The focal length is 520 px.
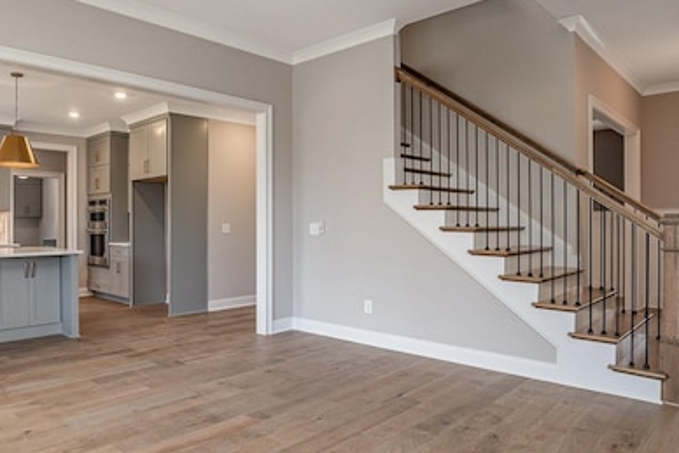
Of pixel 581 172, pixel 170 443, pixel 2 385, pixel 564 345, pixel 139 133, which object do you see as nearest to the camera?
pixel 170 443

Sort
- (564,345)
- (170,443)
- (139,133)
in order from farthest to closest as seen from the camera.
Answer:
(139,133)
(564,345)
(170,443)

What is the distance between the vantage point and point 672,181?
298 inches

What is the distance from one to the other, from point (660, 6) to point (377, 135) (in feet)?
8.42

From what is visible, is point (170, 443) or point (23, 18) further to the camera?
point (23, 18)

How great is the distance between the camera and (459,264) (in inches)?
175

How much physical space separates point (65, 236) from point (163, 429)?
6305 millimetres

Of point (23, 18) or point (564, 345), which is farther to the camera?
point (564, 345)

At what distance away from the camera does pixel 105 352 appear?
4.30 metres

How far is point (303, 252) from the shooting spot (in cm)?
547

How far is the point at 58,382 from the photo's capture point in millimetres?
3409

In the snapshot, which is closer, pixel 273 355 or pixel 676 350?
pixel 676 350

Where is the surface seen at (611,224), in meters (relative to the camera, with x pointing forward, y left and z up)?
(5.85, -2.71, 0.00)

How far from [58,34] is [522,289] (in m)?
3.91

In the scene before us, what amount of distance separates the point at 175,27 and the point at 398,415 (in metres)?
3.51

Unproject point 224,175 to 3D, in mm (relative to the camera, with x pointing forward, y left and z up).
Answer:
(7119, 1627, 706)

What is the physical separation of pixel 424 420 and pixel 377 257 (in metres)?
2.00

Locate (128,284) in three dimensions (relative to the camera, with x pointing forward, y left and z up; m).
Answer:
(7.01, 3.02, -0.83)

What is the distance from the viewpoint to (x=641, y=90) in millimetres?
7687

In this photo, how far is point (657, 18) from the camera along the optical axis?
17.3ft

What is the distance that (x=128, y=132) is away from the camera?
746cm

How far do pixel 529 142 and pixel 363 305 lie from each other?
223 centimetres

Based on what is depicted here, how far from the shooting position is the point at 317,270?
5356mm
